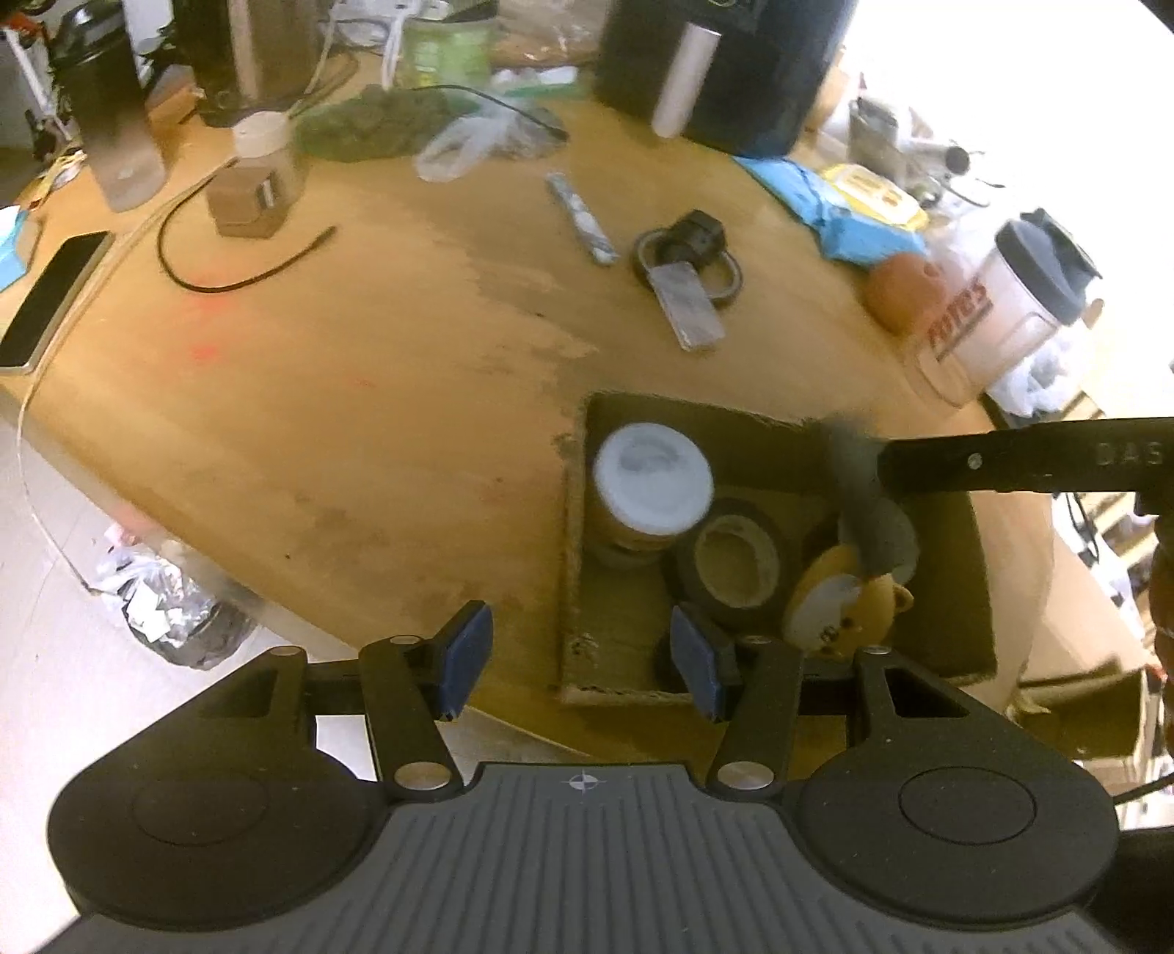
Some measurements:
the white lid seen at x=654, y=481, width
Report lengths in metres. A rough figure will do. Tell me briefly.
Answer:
0.05 meters
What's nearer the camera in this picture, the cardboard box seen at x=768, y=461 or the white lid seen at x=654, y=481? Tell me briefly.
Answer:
Looks like the white lid.
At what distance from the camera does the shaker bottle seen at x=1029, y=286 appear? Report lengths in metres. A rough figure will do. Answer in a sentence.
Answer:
It's 0.26 meters away.
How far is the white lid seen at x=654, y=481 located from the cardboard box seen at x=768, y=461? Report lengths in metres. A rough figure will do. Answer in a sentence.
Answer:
That's roughly 0.09 meters.
